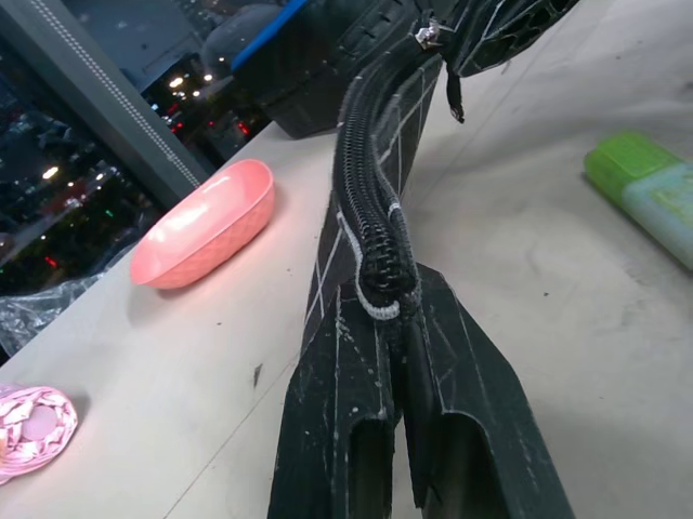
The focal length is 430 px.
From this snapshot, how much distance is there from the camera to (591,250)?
168 mm

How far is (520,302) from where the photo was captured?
0.554 feet

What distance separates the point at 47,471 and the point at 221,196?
0.884 feet

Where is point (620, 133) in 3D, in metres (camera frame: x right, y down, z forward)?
(0.122, -0.057, 0.189)

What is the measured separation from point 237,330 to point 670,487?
22.0cm

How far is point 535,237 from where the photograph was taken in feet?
0.622

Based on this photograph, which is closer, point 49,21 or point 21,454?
point 21,454

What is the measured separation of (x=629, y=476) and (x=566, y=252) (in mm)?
89

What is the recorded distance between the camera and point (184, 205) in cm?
43.2

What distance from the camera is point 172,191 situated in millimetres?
823

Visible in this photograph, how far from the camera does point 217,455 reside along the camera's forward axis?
19.6 cm

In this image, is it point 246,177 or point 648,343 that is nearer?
point 648,343

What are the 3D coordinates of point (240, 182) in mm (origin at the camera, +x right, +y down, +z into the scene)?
(-105, -79, 430)

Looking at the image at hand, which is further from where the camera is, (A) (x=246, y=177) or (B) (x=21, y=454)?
(A) (x=246, y=177)

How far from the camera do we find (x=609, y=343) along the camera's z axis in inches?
5.47

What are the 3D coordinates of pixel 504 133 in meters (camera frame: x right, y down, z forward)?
(0.099, -0.080, 0.268)

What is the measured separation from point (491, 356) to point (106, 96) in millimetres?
828

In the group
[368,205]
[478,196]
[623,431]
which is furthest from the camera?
[478,196]

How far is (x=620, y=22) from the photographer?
0.292 meters

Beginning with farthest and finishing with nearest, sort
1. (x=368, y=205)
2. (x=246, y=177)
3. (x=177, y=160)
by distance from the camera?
(x=177, y=160) → (x=246, y=177) → (x=368, y=205)

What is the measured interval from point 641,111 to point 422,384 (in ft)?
0.729

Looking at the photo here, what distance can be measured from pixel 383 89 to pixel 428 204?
127mm

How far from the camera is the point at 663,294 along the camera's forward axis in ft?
0.462
